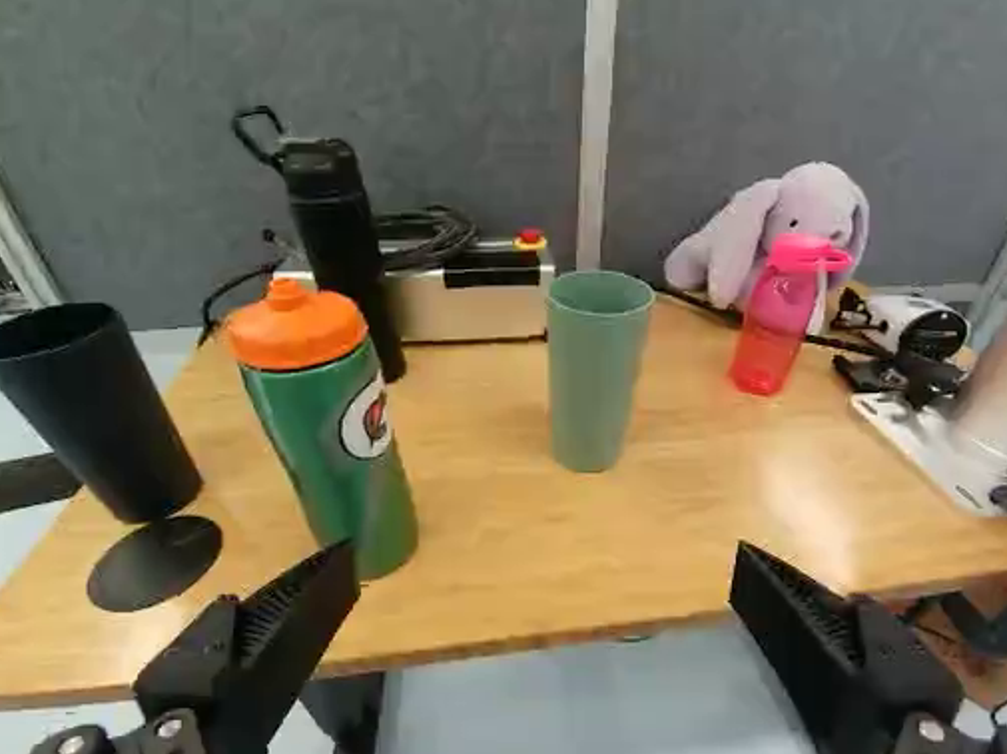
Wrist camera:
In reality, the green cup at pixel (x=601, y=370) is 8 centimetres wide.
The depth of the green cup at pixel (x=601, y=370) is 39 centimetres.
Comparing the black bottle at pixel (x=339, y=246) with the table at pixel (x=688, y=527), the nearer to the camera is the table.
Relative to the camera, the black cup at pixel (x=88, y=409) sits at a depth of 34 centimetres.
The maximum extent of the green cup at pixel (x=601, y=370) is roughly 18 centimetres.
